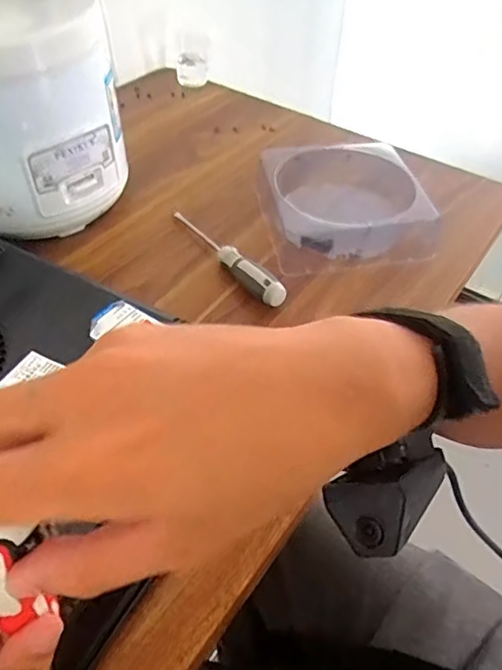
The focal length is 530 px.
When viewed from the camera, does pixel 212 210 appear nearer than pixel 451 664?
No

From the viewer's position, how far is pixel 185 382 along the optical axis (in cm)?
15.4

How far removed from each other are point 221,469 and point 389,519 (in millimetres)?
87

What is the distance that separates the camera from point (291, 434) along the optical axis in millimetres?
157

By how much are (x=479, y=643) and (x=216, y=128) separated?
693 mm

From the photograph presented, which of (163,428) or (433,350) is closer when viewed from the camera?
(163,428)

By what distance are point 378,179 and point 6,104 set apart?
16.00 inches

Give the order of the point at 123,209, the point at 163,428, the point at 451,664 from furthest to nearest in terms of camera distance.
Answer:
1. the point at 123,209
2. the point at 451,664
3. the point at 163,428

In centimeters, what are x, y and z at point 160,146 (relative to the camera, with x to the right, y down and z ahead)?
(-12.3, -25.5, 71.7)

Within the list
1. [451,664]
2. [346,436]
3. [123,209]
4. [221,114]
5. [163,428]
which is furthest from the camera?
[221,114]

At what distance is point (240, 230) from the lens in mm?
619

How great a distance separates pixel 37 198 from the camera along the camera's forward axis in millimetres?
513

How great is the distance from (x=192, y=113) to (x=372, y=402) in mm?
727

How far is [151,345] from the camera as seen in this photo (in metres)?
0.16

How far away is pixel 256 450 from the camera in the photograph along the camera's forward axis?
15.2 centimetres

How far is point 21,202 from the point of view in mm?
513

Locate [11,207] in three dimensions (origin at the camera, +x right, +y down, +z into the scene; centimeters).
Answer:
(-23.4, -12.4, 51.7)

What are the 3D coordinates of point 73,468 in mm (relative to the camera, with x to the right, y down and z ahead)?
(-45, 34, 135)

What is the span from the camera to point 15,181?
499 millimetres

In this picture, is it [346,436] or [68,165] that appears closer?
[346,436]

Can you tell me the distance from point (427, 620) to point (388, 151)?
1.628 ft

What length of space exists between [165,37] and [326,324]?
0.88 m

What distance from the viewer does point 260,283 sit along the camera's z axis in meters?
0.50
